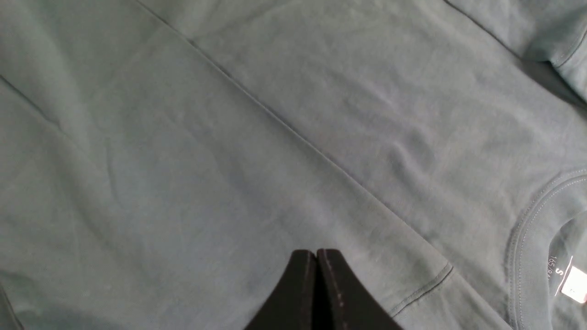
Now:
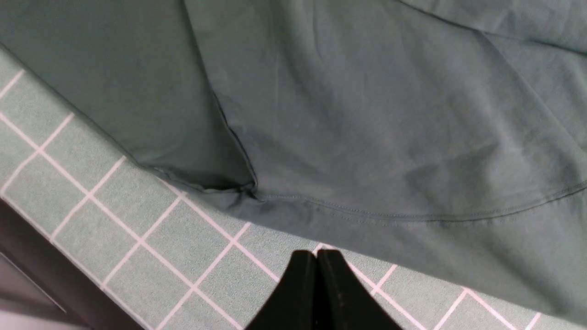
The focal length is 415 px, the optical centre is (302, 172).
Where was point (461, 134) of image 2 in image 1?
hidden
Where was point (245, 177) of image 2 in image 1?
out of view
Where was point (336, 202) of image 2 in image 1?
out of view
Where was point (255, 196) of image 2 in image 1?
out of view
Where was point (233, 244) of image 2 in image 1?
out of view
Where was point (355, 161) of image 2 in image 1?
[186, 313]
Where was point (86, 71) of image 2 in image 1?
out of view
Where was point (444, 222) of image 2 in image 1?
out of view
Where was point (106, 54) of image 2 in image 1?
out of view
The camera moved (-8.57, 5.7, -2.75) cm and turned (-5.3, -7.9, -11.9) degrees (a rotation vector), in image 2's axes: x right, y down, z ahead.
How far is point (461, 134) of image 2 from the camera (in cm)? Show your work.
In image 1: hidden, so can't triangulate
Depth: about 29.8 cm
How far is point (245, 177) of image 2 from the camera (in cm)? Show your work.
In image 1: out of view, so can't triangulate
Depth: about 29.3 cm
